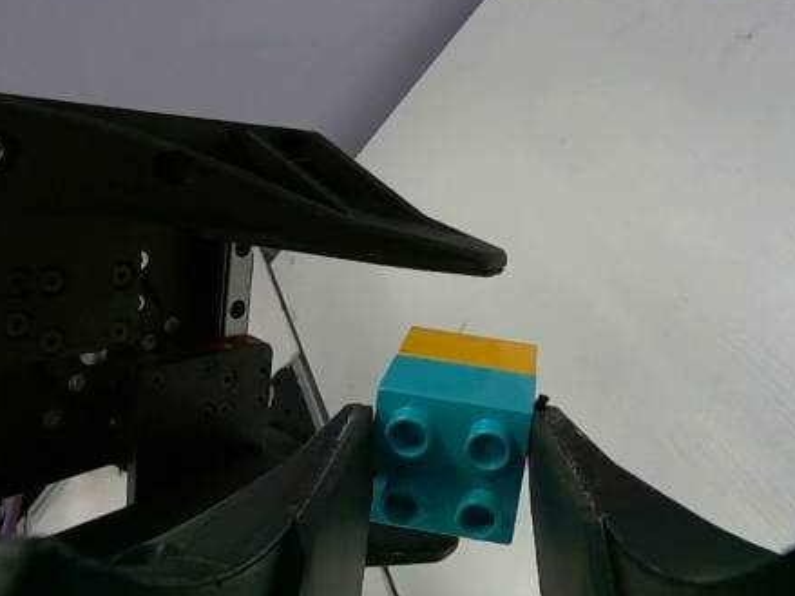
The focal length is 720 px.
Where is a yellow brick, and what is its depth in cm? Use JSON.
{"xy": [468, 350], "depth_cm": 15.8}
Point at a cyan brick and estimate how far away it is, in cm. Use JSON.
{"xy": [453, 453], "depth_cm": 13.7}
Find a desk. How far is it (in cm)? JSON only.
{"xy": [783, 160], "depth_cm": 40.2}
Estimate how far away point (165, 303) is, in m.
0.200
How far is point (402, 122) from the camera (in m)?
0.689
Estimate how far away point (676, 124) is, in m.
0.462
